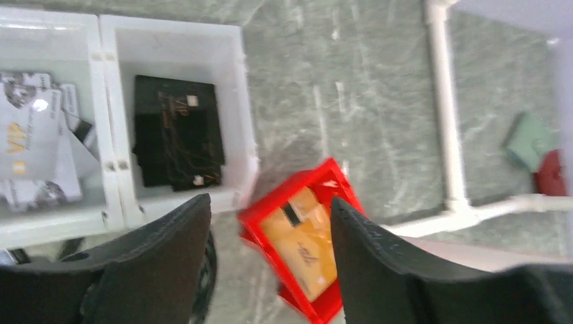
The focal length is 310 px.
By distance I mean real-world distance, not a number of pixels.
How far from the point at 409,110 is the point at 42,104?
480 mm

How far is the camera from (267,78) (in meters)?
0.399

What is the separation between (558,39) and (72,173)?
3.301 feet

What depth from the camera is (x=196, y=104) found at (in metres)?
0.343

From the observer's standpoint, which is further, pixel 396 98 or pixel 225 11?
pixel 396 98

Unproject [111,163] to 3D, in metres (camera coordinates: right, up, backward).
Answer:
(-0.140, -0.001, -0.246)

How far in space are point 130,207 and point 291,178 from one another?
0.602 feet

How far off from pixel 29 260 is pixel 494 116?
0.739 metres

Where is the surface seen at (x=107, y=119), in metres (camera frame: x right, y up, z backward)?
(-0.144, 0.034, -0.247)

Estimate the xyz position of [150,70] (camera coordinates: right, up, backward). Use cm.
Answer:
(-14.5, 9.8, -32.8)

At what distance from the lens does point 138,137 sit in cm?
31.7

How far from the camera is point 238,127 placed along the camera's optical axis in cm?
30.7

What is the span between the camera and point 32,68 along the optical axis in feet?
0.924

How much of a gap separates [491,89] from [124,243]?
70.4 centimetres

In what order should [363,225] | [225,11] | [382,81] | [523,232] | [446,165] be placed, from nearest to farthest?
[363,225] < [225,11] < [382,81] < [446,165] < [523,232]

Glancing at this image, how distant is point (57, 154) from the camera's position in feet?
0.931

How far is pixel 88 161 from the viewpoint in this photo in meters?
0.294

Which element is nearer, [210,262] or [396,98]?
[210,262]

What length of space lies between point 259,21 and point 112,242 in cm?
37.5

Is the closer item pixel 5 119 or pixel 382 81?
pixel 5 119

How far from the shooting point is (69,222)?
0.845 feet

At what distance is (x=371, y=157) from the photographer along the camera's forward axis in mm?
463

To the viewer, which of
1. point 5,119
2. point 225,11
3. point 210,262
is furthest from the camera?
point 225,11
